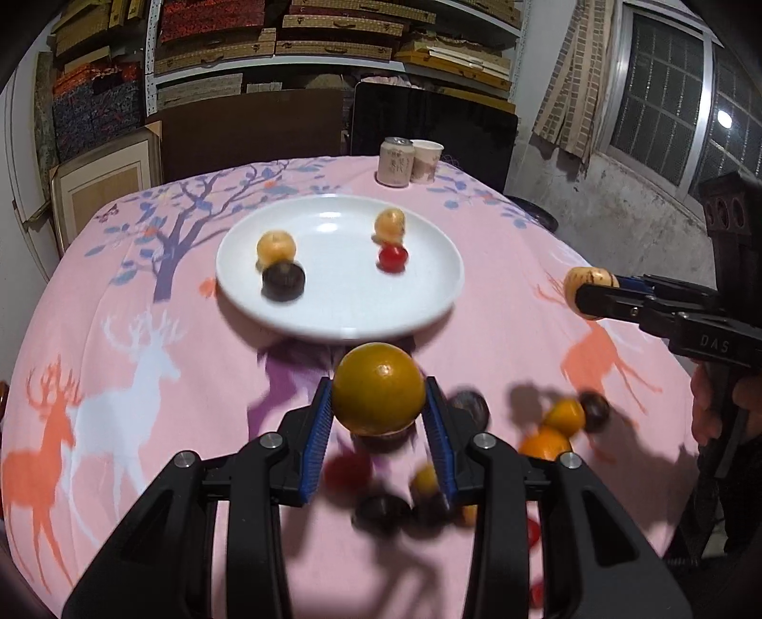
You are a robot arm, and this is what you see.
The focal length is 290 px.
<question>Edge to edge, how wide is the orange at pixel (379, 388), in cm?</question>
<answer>roughly 3.5 centimetres</answer>
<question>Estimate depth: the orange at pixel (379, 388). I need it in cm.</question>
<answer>The camera is 9.8 centimetres from the orange at pixel (379, 388).</answer>
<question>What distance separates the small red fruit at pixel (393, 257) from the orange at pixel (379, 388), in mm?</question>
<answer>Around 224 millimetres, point to point.</answer>
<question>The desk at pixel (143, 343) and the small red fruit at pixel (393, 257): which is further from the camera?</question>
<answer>The small red fruit is farther.</answer>
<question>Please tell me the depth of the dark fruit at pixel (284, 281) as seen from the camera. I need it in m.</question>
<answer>The dark fruit at pixel (284, 281) sits about 0.250 metres away.</answer>
